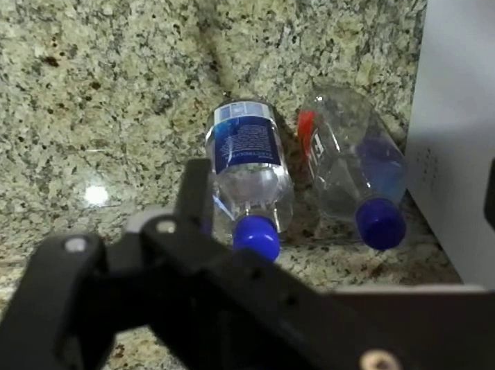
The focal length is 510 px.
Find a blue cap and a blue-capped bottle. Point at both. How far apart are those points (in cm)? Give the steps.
Blue cap: pixel (380, 217), depth ~ 32.8 cm
Blue-capped bottle: pixel (352, 153), depth ~ 37.0 cm
Offset in the image plane ~ 4.0 cm
Depth offset = 37.0 - 32.8 = 4.2 cm
Distance = sqrt(offset in the image plane**2 + depth offset**2) = sqrt(4.0**2 + 4.2**2) = 5.8 cm
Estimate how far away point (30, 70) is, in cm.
44.2
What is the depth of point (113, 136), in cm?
47.7
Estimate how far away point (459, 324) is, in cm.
8.8
